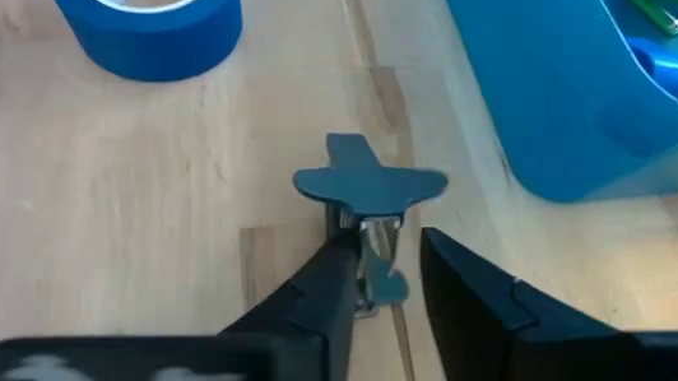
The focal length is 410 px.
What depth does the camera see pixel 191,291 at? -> about 12.4 cm
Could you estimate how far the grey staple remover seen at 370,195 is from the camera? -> about 9.5 cm
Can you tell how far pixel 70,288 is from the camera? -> about 12.0 cm
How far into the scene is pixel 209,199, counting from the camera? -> about 13.6 cm
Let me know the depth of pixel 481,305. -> about 7.3 cm
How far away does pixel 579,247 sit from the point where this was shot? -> about 14.6 cm
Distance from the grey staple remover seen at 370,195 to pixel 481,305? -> about 3.4 cm
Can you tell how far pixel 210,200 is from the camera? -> about 13.6 cm
